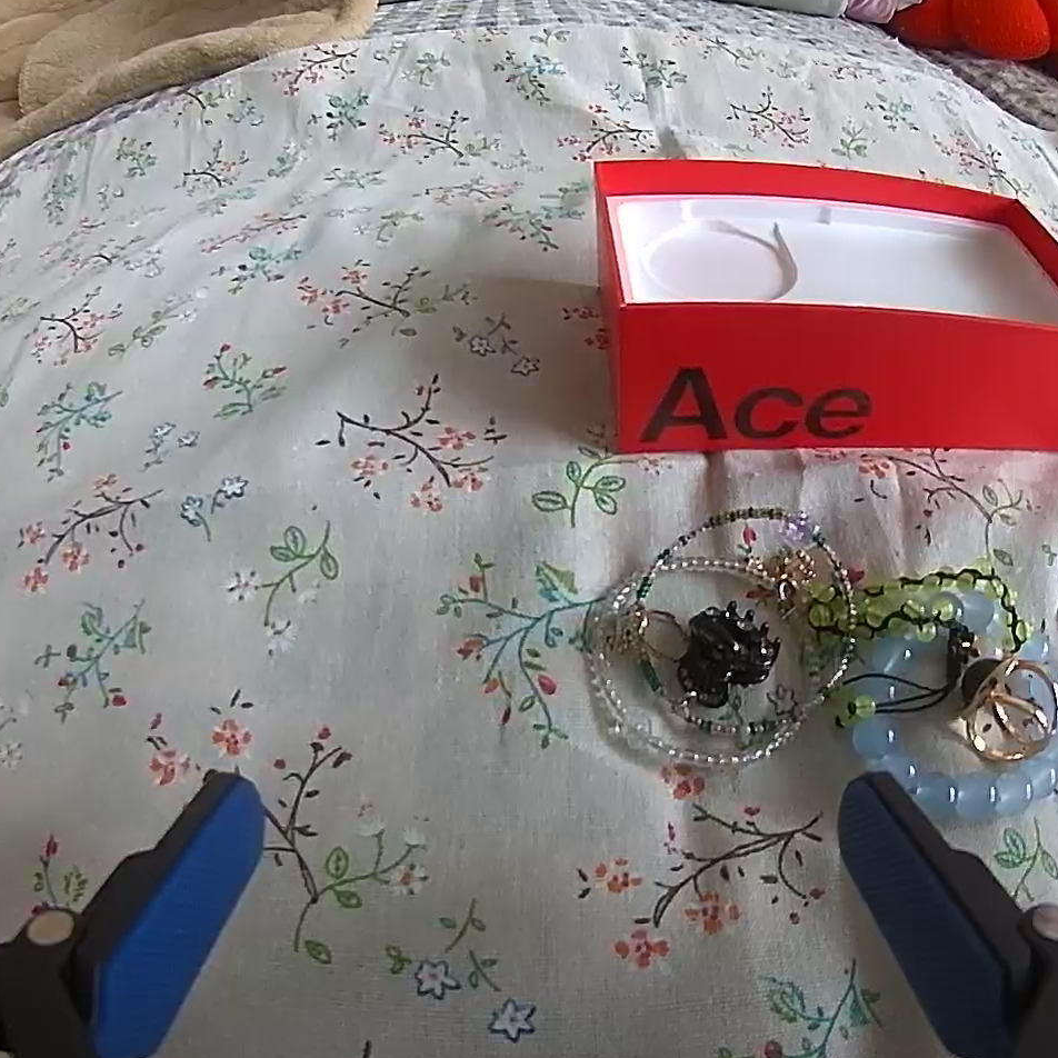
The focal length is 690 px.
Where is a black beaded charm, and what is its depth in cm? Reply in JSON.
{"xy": [731, 647], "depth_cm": 16.2}
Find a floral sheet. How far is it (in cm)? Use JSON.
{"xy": [243, 427], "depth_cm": 21.2}
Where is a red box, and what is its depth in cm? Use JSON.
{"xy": [985, 341], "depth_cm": 15.9}
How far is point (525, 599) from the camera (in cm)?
18.1
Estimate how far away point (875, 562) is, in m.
0.18
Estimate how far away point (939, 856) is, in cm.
7.7
